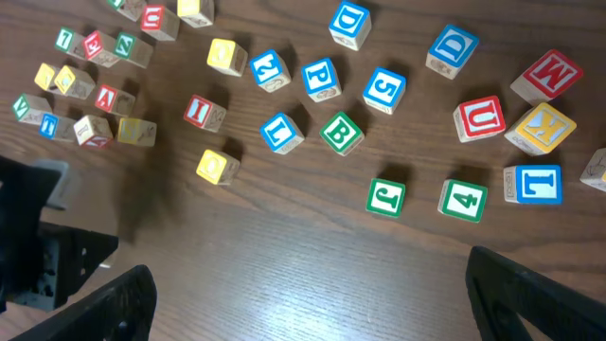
Question: Horizontal direction for moving the green-framed cube seen at [388, 190] to the yellow block seen at [545, 127]? (left/right)
a. left
b. right
Answer: b. right

Question: Which direction, right or left, would a robot push the yellow block seen at [545, 127] to get it to the blue-framed cube seen at [453, 47]?
a. left
b. right
Answer: a. left

Question: Would the fingertips end up short of the green-framed cube seen at [388, 190] if the gripper moved forward exactly 0.3 m?
a. No
b. Yes
Answer: a. No

Question: From the blue-framed cube seen at [453, 47], is the yellow block seen at [545, 127] down or up in the frame?
a. up
b. down
Answer: b. down

Question: which way does the yellow block seen at [545, 127] move in the image to get to the green-framed cube seen at [388, 190], up or down?
a. down
b. up
Answer: a. down

